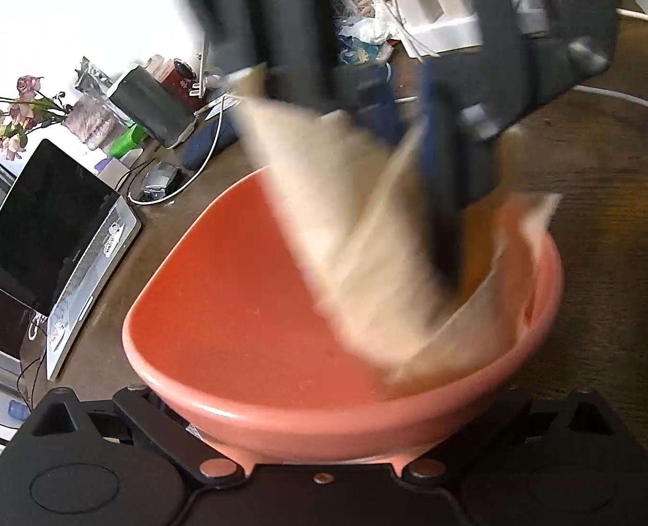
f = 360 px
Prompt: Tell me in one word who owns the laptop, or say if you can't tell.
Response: Unknown

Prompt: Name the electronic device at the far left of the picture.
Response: An open laptop

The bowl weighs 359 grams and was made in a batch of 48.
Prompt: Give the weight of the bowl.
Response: 359 grams

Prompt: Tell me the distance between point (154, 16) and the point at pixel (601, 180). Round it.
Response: 81 cm

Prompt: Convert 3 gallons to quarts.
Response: 3 gallons is equal to 12 quarts.

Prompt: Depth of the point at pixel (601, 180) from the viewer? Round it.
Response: 16 cm

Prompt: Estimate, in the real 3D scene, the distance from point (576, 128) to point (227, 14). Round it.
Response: 22 cm

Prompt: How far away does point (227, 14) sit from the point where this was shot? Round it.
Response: 7 cm

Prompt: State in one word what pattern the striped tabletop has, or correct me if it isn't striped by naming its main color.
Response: Brown

